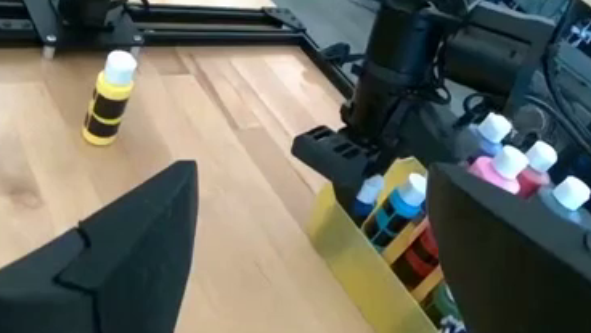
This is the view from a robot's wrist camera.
Question: In this image, is the small pink bottle seen at (501, 171) less than 0.7 metres from the tips of the fingers? Reply YES or NO.
Answer: YES.

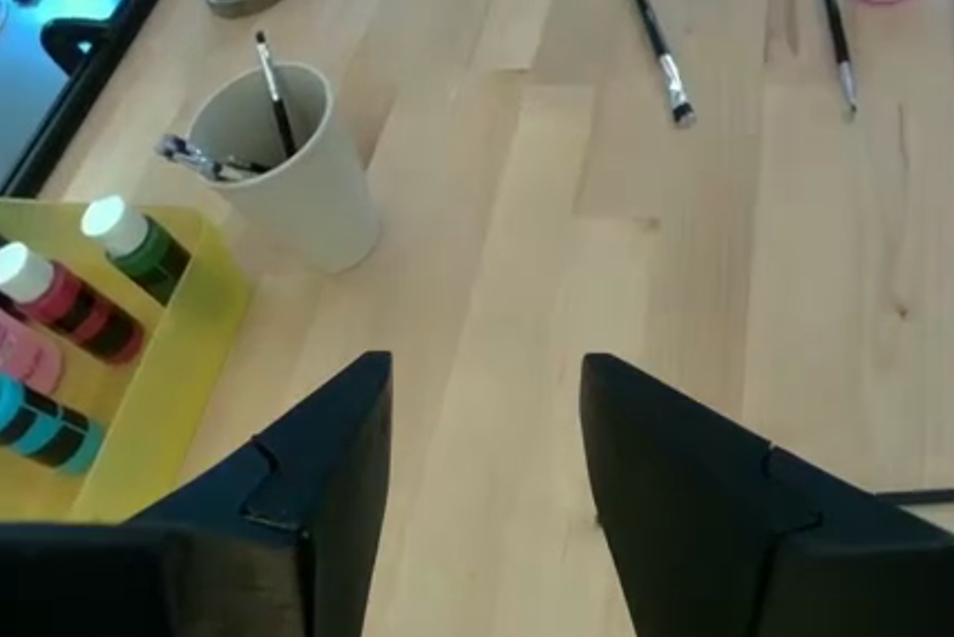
Question: In this image, is the yellow tray seen at (146, 396) less than 0.1 metres from the tips of the fingers? Reply YES or NO.
Answer: NO.

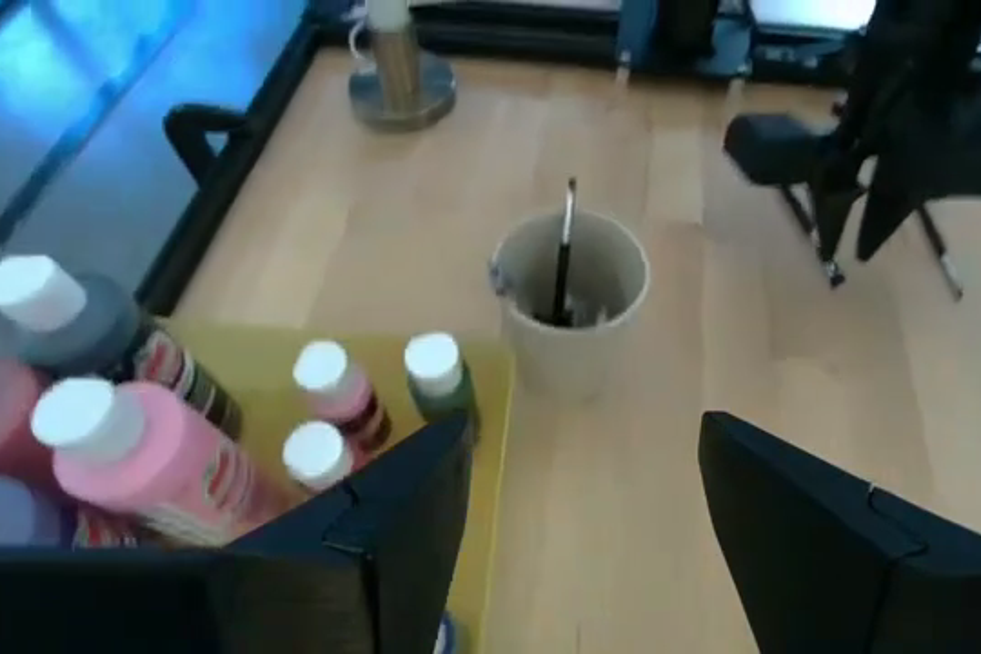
Question: In this image, is the yellow tray seen at (247, 355) less than 0.1 metres from the tips of the fingers? Reply YES or NO.
Answer: NO.

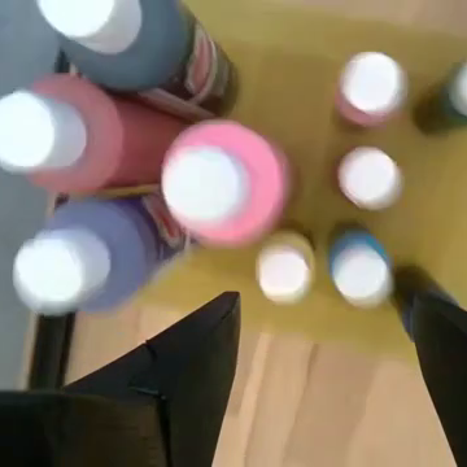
Question: In this image, is the yellow tray seen at (289, 46) less than 0.1 metres from the tips of the fingers? Reply YES or NO.
Answer: NO.

